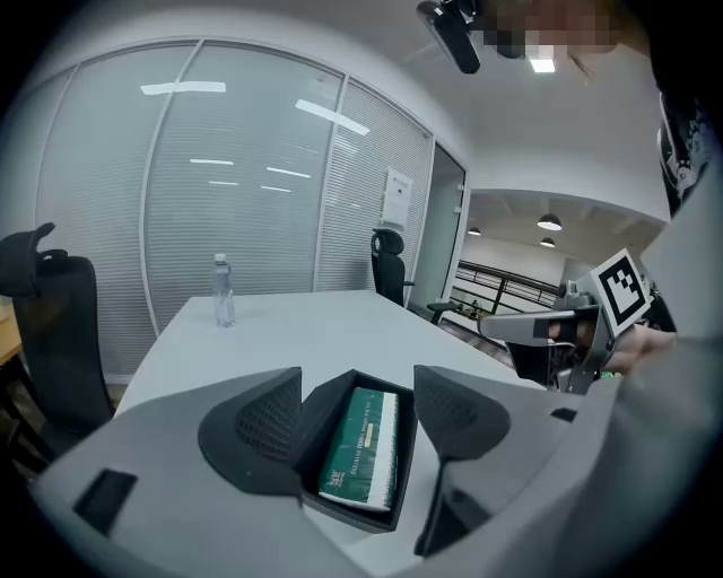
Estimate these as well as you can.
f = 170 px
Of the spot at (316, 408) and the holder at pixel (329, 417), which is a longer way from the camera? the spot at (316, 408)
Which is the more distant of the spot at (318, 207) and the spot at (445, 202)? the spot at (445, 202)
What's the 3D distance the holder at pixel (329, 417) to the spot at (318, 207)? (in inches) approx. 44.3 inches
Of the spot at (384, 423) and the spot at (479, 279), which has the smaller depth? the spot at (384, 423)
